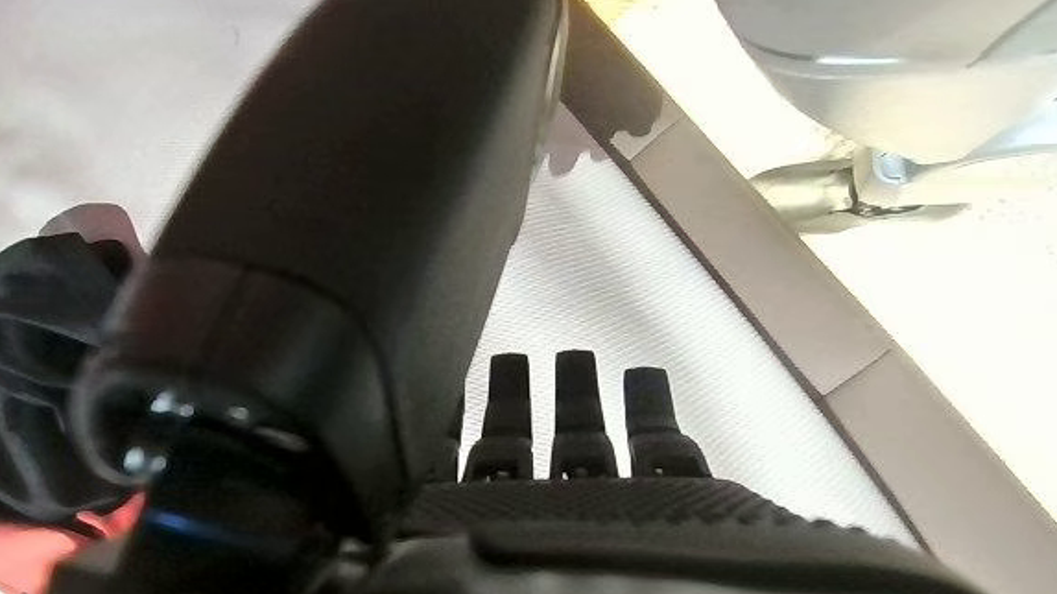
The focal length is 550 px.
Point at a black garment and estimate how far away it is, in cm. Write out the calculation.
Position in the image: (30, 310)
Opposite edges: (42, 237), (42, 522)
Size in pixels = 522 - 237 = 285 px
True size ~ 18.3 cm
Distance = focal length * true size / size in pixels = 550 * 18.3 / 285 = 35.3 cm
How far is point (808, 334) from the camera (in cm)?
42.5
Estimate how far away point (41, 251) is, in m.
0.363
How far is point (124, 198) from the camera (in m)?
0.399
